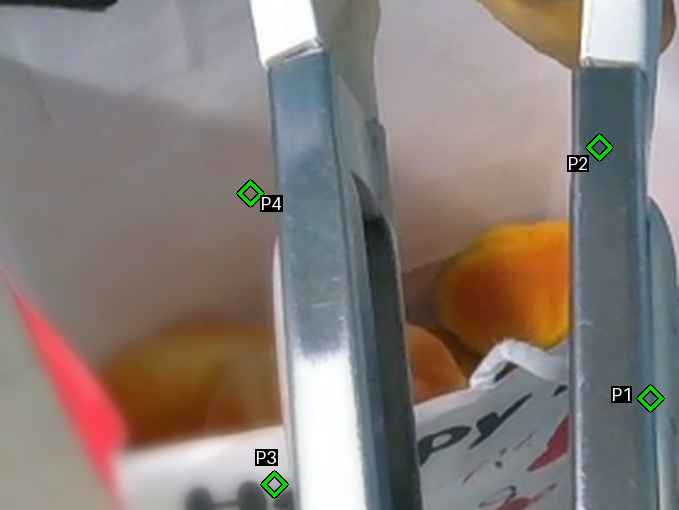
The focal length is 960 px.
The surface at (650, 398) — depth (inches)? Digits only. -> 3.2
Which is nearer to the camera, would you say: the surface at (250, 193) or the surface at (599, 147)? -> surface at (599, 147)
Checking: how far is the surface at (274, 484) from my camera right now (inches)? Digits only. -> 6.7
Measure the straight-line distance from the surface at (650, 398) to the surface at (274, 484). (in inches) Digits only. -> 4.0
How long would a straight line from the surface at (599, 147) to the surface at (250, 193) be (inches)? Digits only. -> 9.9
